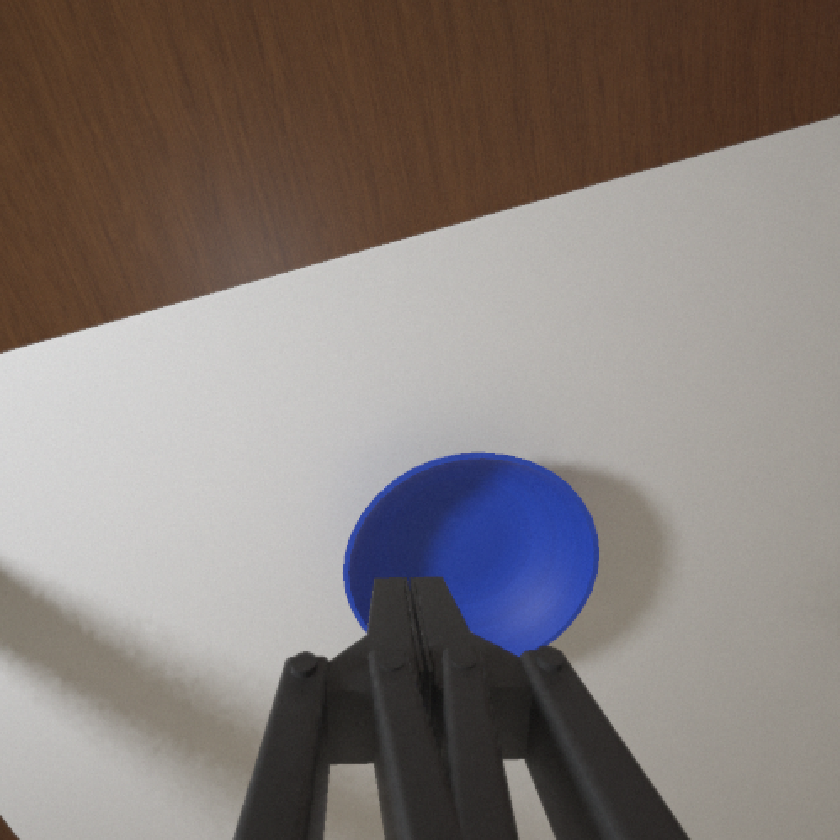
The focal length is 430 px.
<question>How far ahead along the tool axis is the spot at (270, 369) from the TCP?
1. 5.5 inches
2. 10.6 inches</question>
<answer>1.</answer>
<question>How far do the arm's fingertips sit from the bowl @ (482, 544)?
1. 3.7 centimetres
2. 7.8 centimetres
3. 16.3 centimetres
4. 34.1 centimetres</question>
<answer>3.</answer>
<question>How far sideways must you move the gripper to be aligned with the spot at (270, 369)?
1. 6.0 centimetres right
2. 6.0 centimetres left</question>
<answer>2.</answer>
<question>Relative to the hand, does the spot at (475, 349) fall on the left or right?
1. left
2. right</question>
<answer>2.</answer>
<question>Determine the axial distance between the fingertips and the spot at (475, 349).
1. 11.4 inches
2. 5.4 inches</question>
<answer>2.</answer>
